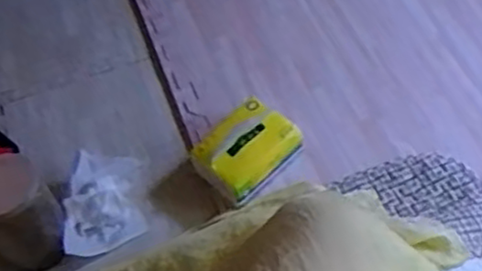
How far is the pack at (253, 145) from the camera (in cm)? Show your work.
Edges: (281, 113), (210, 184)
Real span ≈ 12.5 cm
Span in the image = √((281 − 210)² + (184 − 113)²) = 100 px
Focal length ≈ 700 px
Distance from the camera = focal length × real span ÷ span in the image = 700 × 12.5 ÷ 100 = 87.5 cm
